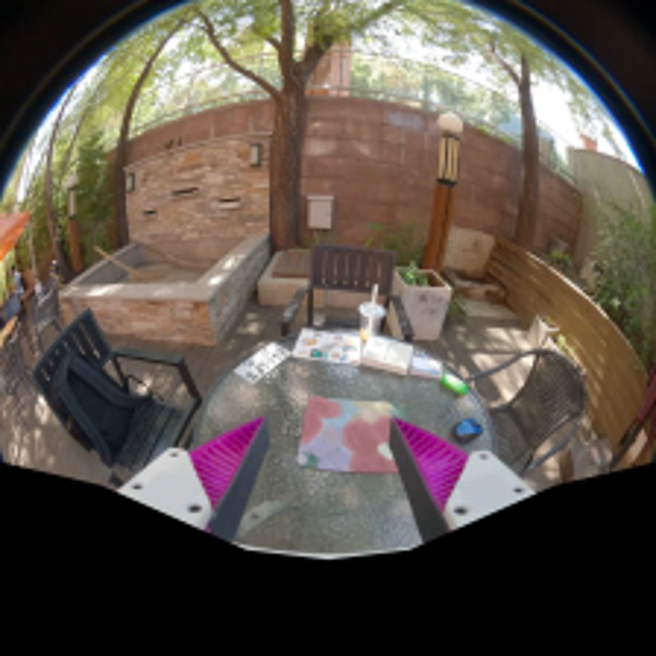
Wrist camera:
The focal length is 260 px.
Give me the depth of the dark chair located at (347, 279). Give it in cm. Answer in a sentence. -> I'd say 147 cm.
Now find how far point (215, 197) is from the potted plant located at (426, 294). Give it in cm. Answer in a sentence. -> It comes to 291 cm.
